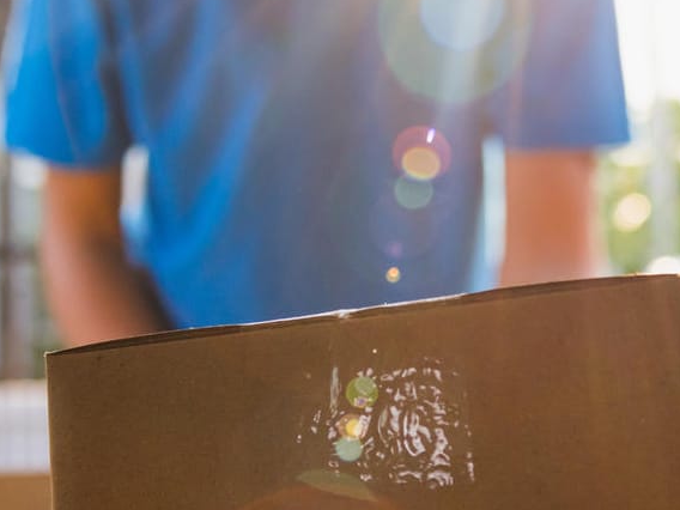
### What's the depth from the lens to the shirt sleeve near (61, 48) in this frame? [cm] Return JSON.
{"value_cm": 153}

